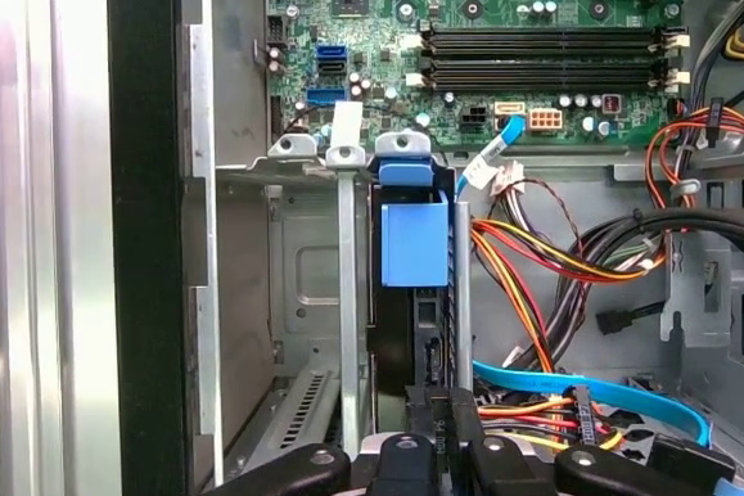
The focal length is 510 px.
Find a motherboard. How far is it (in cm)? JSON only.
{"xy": [446, 13], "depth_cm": 29.7}
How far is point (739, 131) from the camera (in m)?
0.263
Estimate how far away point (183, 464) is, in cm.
14.3
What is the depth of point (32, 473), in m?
0.317
